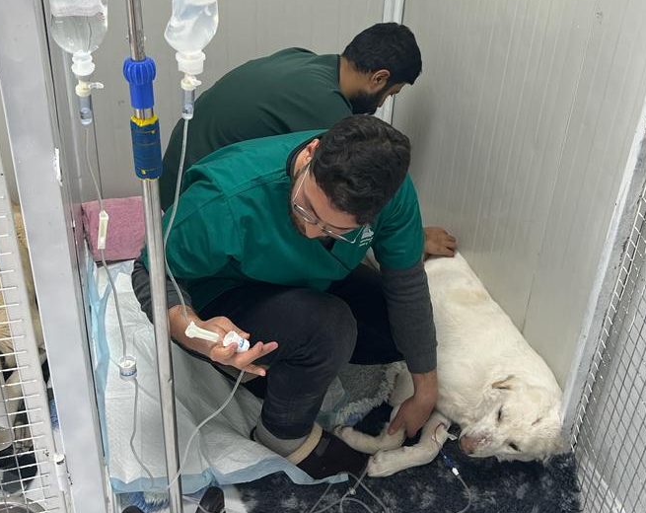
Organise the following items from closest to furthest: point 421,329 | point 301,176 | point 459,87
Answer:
point 301,176 < point 421,329 < point 459,87

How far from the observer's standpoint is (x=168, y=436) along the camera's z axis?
1.31 meters

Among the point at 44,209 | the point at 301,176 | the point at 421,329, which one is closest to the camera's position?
the point at 44,209

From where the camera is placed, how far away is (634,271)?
1.41m

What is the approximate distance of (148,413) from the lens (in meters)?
1.72

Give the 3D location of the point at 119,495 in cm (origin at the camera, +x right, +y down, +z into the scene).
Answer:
(-41, 48, 161)

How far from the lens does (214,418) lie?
1746 millimetres

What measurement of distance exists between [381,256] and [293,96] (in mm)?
479

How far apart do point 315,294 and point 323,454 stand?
14.7 inches

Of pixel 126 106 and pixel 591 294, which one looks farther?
pixel 126 106

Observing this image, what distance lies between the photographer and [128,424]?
1696 millimetres

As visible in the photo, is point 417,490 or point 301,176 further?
point 417,490

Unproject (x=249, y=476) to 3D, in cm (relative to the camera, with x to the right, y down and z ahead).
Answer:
(-15, 46, 165)

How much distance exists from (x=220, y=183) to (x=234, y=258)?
0.16m

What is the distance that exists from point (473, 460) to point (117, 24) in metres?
1.47

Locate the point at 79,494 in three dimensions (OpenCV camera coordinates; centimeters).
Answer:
(-39, 38, 127)

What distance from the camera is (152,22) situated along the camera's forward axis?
220 cm

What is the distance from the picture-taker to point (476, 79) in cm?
194

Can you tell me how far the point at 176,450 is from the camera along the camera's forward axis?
1.33m

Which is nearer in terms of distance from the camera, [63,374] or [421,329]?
[63,374]

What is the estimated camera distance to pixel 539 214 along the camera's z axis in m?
1.70

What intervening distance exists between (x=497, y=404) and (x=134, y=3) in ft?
3.69

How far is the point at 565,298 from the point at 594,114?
39 cm
